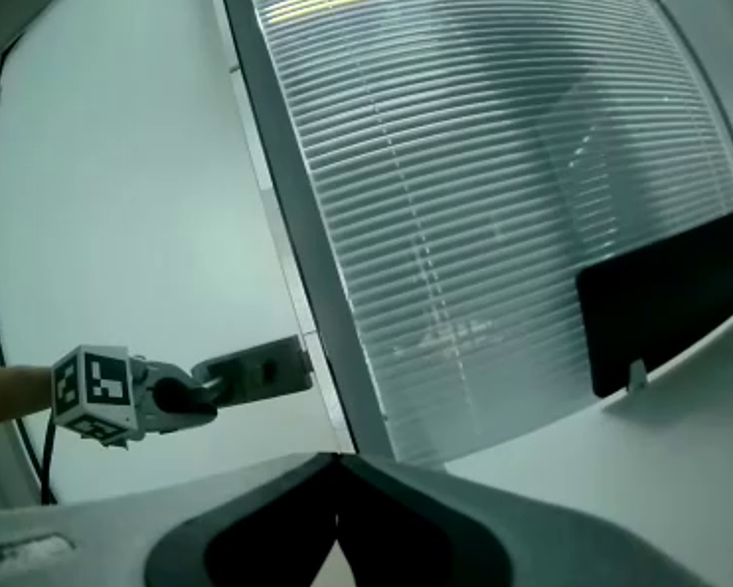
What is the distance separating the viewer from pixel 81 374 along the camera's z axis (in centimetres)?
19.7

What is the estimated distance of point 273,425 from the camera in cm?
49.3

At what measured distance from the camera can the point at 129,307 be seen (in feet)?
1.53

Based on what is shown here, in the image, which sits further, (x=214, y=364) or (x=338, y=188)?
(x=338, y=188)

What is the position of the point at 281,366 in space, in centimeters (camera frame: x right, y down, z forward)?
(-10.8, 9.4, 36.3)

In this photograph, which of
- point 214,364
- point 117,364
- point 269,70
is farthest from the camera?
point 269,70

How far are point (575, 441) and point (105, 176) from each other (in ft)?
3.25

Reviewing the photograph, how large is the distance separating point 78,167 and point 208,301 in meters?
0.46

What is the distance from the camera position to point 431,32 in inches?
19.04

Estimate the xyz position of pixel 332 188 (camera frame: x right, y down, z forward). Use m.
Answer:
(-0.054, -0.175, 0.479)

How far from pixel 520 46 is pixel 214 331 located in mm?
828

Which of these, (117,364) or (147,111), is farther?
(147,111)

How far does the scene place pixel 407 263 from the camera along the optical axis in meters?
0.48

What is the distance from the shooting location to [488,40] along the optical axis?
487 millimetres

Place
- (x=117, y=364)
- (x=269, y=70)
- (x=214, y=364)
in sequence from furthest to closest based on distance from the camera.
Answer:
1. (x=269, y=70)
2. (x=214, y=364)
3. (x=117, y=364)

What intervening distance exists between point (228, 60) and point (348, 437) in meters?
0.75

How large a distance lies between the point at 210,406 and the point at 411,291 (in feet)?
1.13

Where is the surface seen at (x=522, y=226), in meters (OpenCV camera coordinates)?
(0.275, -0.118, 0.492)

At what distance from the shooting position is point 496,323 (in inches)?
19.19

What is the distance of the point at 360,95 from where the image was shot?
480 millimetres

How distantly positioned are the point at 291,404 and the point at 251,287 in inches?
8.37

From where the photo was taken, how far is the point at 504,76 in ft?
1.60
